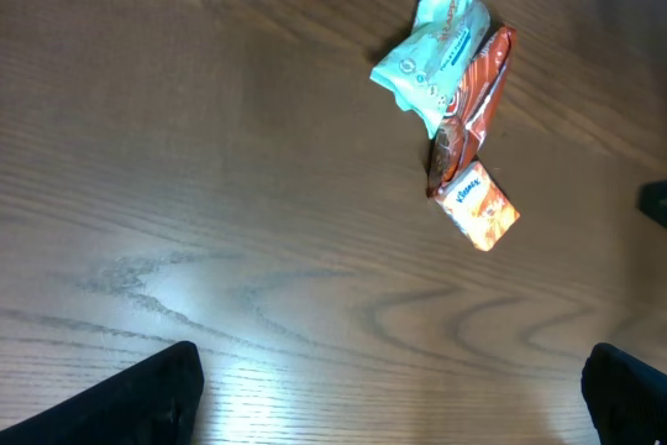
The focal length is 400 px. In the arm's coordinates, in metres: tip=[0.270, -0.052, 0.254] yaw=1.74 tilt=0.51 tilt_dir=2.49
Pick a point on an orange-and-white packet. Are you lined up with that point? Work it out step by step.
Orange-and-white packet: at (479, 209)
Spot straight below the gripper: (269, 229)
Offset right in the image ~ 0.185 m
Offset up in the image ~ 0.016 m
Image right, in the arm's axes = (cos(yaw), sin(yaw)) = (cos(1.74), sin(1.74)) = (-0.168, 0.986)
Image up, in the arm's axes = (-sin(yaw), cos(yaw)) = (-0.986, -0.168)
Move = offset right * image right + offset up * image up = 0.185 * (-0.168, 0.986) + 0.016 * (-0.986, -0.168) = (-0.047, 0.180) m
Goal = tip + move = (0.270, -0.052) + (-0.047, 0.180) = (0.223, 0.128) m
Distance to move = sqrt((-0.047)**2 + 0.180**2) = 0.186 m
Lined up (within 0.02 m)? 0.186 >= 0.02, so no
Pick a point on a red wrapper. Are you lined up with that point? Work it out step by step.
Red wrapper: at (460, 136)
Spot straight below the gripper: (269, 229)
Offset right in the image ~ 0.164 m
Offset up in the image ~ 0.083 m
Image right, in the arm's axes = (cos(yaw), sin(yaw)) = (cos(1.74), sin(1.74)) = (-0.168, 0.986)
Image up, in the arm's axes = (-sin(yaw), cos(yaw)) = (-0.986, -0.168)
Move = offset right * image right + offset up * image up = 0.164 * (-0.168, 0.986) + 0.083 * (-0.986, -0.168) = (-0.109, 0.148) m
Goal = tip + move = (0.270, -0.052) + (-0.109, 0.148) = (0.161, 0.096) m
Distance to move = sqrt((-0.109)**2 + 0.148**2) = 0.184 m
Lined up (within 0.02 m)? 0.184 >= 0.02, so no
